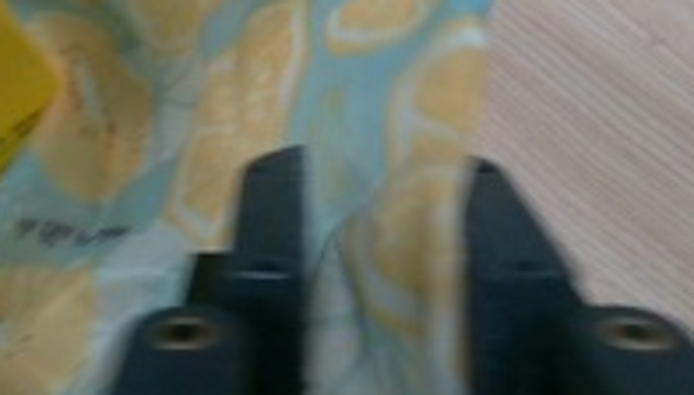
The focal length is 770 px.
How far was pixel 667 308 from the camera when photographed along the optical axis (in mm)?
193

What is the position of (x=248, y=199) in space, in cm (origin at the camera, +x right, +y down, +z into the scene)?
(-1.2, 0.0, 8.9)

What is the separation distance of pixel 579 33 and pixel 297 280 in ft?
0.595

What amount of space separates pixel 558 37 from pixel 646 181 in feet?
0.172

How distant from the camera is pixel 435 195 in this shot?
0.093 m

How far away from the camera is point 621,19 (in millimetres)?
232

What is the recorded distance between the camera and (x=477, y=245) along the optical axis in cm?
8.2

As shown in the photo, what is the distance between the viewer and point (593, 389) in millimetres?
65

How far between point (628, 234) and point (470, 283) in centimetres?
13.7

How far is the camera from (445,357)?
0.275 feet

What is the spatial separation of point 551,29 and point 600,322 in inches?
7.01

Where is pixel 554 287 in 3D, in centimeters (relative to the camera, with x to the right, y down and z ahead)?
(2.0, 0.9, 7.7)

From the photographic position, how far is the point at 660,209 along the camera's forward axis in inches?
8.05

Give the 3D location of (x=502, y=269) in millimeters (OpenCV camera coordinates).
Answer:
(15, 7, 78)

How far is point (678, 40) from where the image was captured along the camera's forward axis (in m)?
0.227

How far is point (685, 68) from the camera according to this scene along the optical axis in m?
0.222
